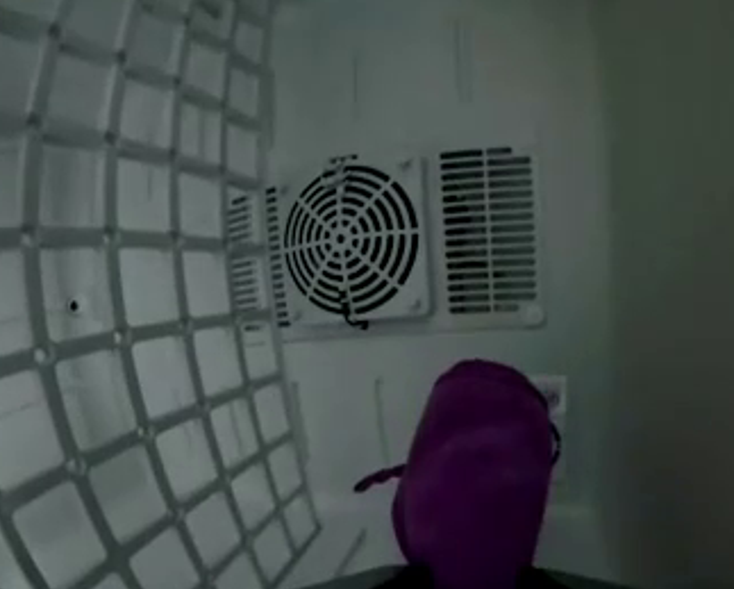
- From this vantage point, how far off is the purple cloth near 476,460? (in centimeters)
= 9.0
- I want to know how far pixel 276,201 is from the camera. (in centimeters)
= 22.4
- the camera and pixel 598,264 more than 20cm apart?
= No
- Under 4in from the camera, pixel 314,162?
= No
